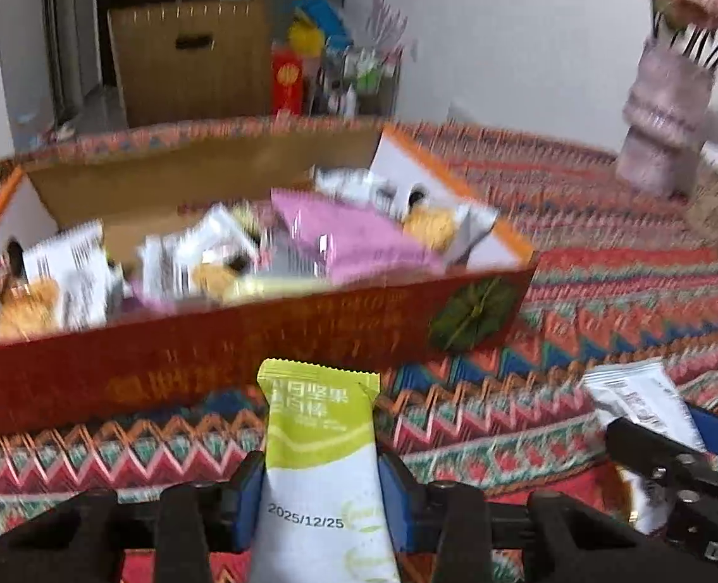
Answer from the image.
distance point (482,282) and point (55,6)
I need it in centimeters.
387.6 cm.
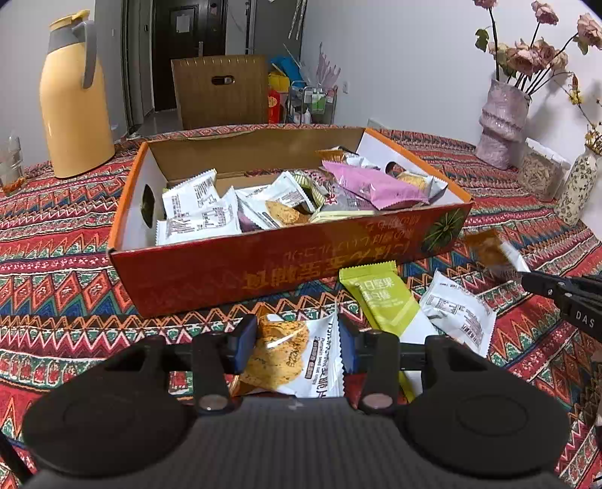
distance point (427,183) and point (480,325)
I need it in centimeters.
16.1 cm.
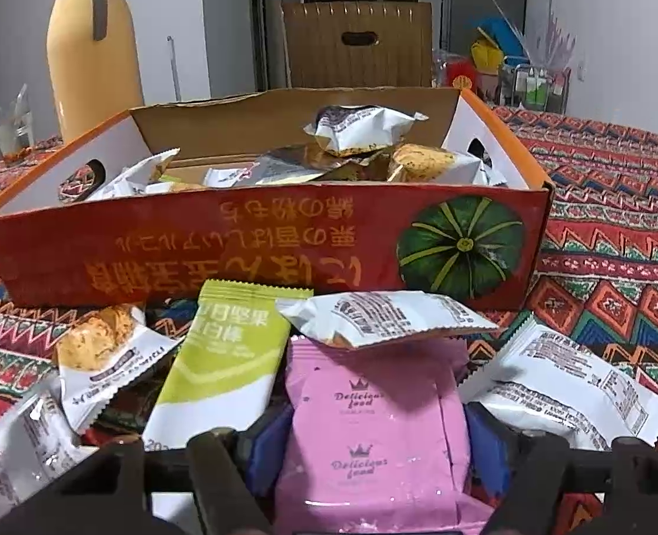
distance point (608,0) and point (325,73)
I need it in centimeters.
111.4 cm.
